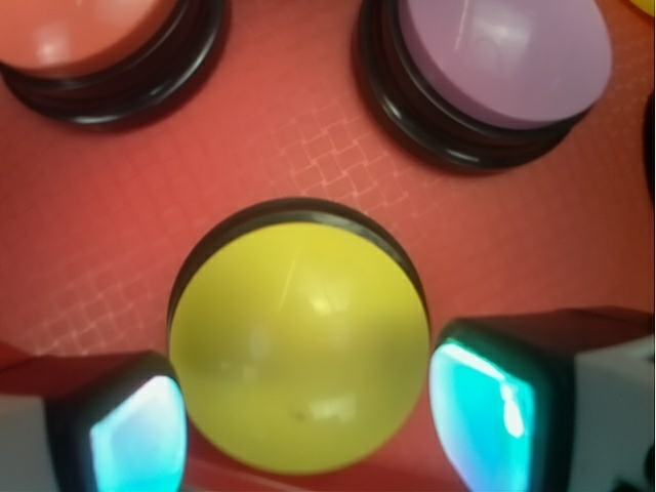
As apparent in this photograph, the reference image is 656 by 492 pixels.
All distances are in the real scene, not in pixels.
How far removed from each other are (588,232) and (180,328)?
152mm

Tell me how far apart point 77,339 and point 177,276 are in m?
0.049

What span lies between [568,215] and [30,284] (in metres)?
0.203

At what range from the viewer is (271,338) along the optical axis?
86 mm

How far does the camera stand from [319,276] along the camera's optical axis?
0.287 ft

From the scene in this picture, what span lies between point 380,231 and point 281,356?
48mm

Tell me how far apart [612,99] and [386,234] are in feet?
0.384

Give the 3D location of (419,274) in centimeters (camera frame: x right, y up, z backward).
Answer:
(3.9, -0.8, -12.2)

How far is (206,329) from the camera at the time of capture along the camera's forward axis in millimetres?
87

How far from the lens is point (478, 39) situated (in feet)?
0.291

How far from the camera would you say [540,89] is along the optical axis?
0.296 feet

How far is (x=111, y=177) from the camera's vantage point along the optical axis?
0.115m

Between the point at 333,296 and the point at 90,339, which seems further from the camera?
the point at 90,339

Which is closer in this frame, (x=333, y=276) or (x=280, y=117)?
(x=333, y=276)

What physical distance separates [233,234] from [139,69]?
2.20 inches

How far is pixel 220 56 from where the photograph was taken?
0.115m

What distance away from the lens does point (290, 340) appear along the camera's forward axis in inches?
3.41

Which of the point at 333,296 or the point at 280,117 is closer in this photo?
the point at 333,296

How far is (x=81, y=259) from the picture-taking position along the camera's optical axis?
0.115 m

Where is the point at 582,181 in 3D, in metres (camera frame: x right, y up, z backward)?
(0.107, 0.027, -0.125)

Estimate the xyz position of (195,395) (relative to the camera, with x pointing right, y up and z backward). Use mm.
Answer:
(-31, -38, -88)
